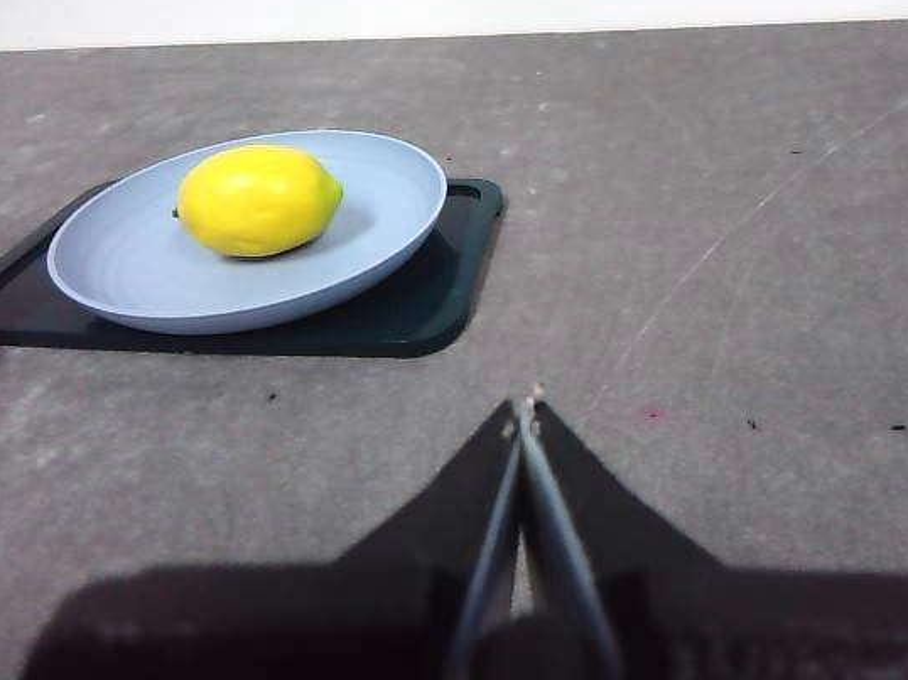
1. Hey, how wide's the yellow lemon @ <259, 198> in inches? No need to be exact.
3
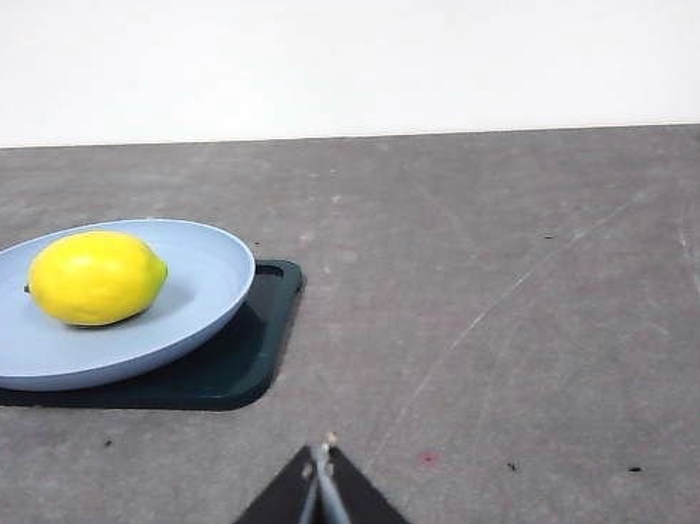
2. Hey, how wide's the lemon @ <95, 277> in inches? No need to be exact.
3
